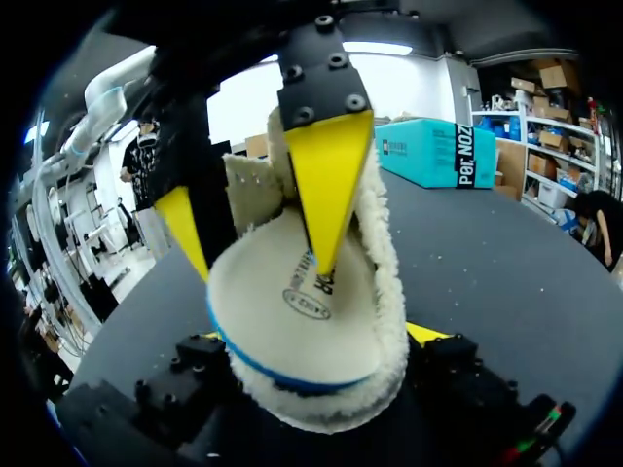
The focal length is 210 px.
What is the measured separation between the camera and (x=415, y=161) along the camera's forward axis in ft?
1.264

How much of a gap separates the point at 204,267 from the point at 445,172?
44.0 cm

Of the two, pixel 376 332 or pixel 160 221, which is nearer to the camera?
pixel 376 332

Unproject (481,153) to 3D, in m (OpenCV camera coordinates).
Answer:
(0.353, -0.216, 0.322)

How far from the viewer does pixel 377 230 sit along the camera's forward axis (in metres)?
0.085

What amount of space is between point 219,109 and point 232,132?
55.3 centimetres

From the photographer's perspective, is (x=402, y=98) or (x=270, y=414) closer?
(x=270, y=414)

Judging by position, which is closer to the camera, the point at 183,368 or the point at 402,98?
the point at 183,368

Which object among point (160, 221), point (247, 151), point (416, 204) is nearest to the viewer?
point (416, 204)

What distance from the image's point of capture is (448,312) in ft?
0.365

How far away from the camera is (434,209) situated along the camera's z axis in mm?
266

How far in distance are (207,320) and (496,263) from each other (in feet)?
0.834

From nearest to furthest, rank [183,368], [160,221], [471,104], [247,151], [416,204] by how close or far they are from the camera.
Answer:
[183,368]
[416,204]
[160,221]
[247,151]
[471,104]

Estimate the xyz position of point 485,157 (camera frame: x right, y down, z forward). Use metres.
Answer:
(0.369, -0.211, 0.325)

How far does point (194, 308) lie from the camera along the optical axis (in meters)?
0.143

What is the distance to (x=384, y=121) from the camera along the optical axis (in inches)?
107.42

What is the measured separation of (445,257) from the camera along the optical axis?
0.535 ft

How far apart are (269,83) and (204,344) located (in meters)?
3.703

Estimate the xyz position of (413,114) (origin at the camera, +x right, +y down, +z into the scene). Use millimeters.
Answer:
(1615, -2457, 2881)

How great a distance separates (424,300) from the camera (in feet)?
0.412

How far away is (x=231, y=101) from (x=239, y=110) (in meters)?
0.265

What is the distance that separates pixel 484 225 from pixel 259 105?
3551 mm

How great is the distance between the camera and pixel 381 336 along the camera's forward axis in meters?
0.062
